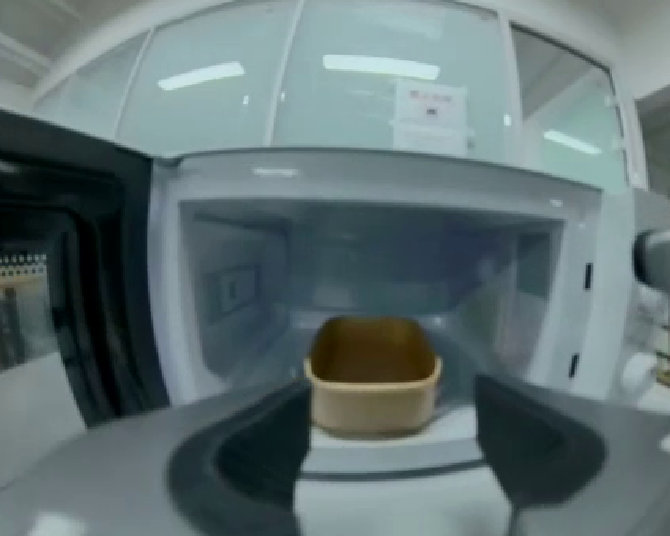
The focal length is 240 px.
camera distance: the spot at pixel (538,137) less than the spot at pixel (301,286)? (Y/N) N.
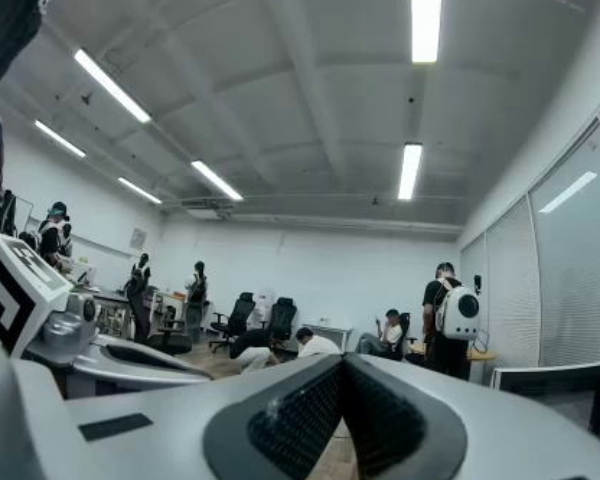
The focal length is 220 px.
camera distance: the spot at pixel (530,185) less than the spot at pixel (181,260)? (Y/N) Y.
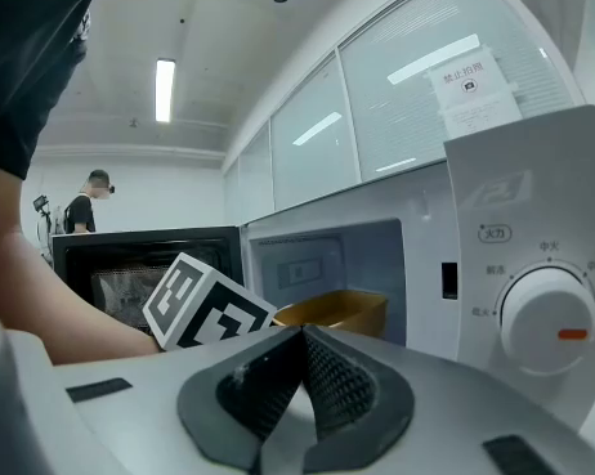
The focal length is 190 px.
camera distance: the spot at pixel (162,238) less than the spot at pixel (202,104)? (Y/N) Y.
